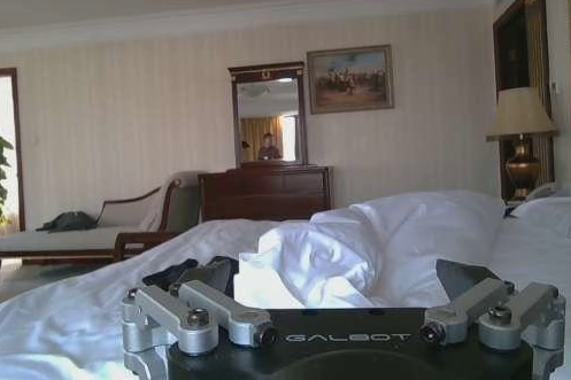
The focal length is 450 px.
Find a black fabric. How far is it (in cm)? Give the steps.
Pixel: (71, 219)
Endpoints: (43, 223), (95, 219)
Size in pixels = √((95 − 43)² + (223 − 219)²) = 52 px
Real size ≈ 48.7 cm
Distance = focal length × real size / size in pixels = 450 × 48.7 / 52 = 421.4 cm
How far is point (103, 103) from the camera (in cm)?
459.4
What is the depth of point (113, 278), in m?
1.316
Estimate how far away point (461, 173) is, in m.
4.179
